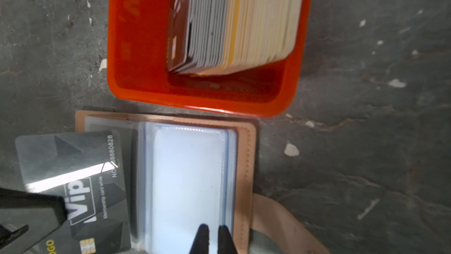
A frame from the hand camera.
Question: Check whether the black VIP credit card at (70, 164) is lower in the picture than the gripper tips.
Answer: No

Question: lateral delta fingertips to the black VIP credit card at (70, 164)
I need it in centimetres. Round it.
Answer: 9 centimetres to the left

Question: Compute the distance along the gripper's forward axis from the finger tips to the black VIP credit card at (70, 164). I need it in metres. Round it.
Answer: Approx. 0.04 metres

